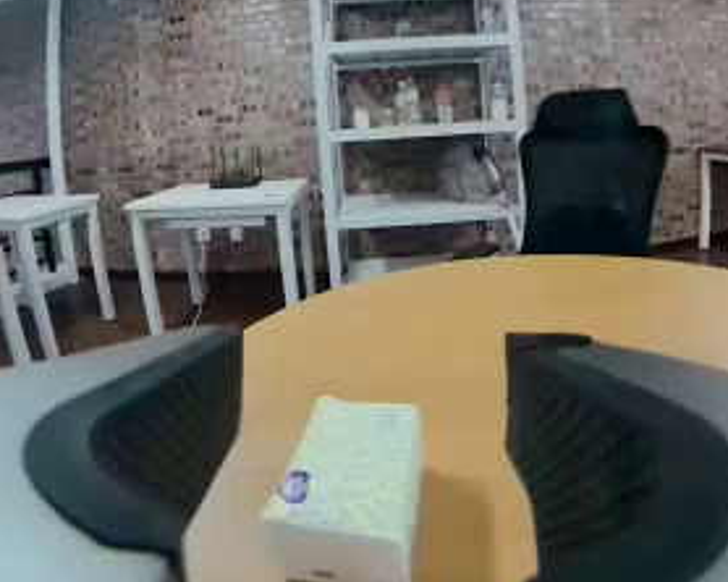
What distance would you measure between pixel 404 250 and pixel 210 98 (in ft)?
5.212

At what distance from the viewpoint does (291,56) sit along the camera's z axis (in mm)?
2080

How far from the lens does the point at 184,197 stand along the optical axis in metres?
1.821

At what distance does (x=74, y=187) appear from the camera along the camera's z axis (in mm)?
2550

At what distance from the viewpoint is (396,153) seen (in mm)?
2247

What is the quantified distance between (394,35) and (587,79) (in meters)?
1.279

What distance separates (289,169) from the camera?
235.2cm

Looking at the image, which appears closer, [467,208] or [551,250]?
[551,250]

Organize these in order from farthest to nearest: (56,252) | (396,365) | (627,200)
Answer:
(56,252)
(627,200)
(396,365)

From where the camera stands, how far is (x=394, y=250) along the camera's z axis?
248.7 cm

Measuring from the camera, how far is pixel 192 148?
235.4 centimetres

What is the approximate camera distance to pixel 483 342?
24.05 inches

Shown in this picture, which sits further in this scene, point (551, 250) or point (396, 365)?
point (551, 250)

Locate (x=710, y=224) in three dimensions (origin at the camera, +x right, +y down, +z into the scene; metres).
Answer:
(2.496, -0.278, 2.314)

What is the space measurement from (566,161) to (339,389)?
3.460 ft

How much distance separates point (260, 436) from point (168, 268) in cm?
253.8

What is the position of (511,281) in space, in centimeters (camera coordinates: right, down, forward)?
(28.8, -0.8, 76.7)
